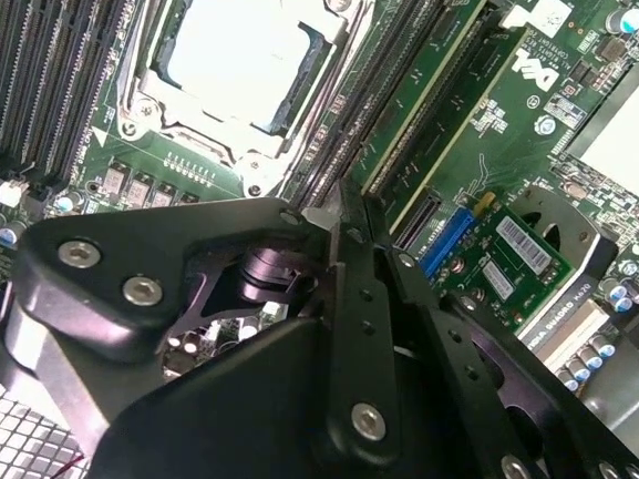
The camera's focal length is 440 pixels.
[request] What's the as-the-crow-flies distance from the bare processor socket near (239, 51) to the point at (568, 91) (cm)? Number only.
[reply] 13.0
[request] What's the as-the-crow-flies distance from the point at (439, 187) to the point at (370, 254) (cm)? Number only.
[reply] 8.5
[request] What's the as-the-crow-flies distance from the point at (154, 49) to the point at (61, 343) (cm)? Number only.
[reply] 12.8
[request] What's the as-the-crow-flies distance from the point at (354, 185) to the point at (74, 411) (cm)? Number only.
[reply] 12.0
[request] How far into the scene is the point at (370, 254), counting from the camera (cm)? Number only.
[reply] 12.1
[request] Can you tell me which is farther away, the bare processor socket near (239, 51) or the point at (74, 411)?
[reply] bare processor socket near (239, 51)
